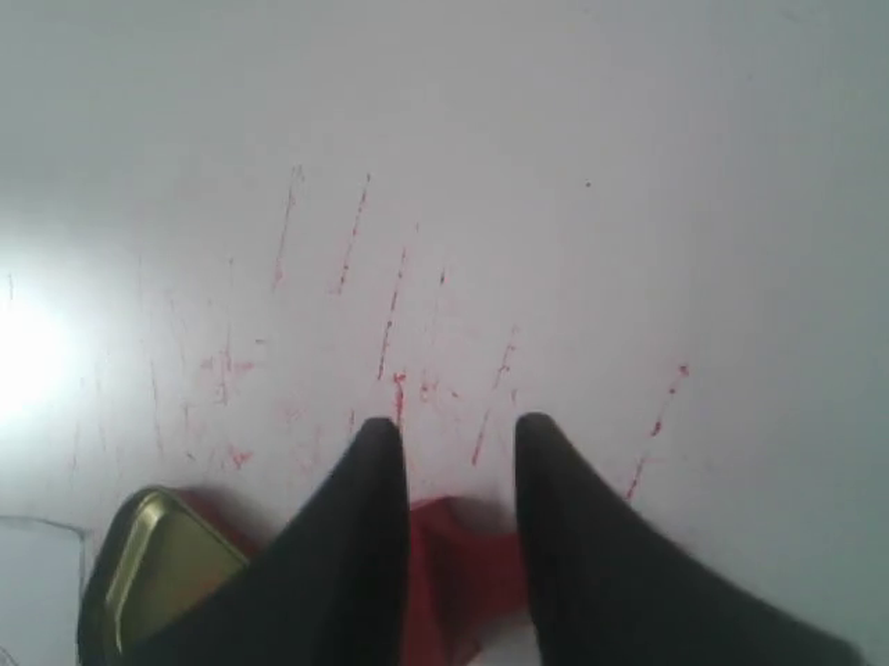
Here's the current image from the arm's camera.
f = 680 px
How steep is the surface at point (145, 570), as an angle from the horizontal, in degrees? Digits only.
3
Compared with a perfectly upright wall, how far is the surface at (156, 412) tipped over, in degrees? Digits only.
90
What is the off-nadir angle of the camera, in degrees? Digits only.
30
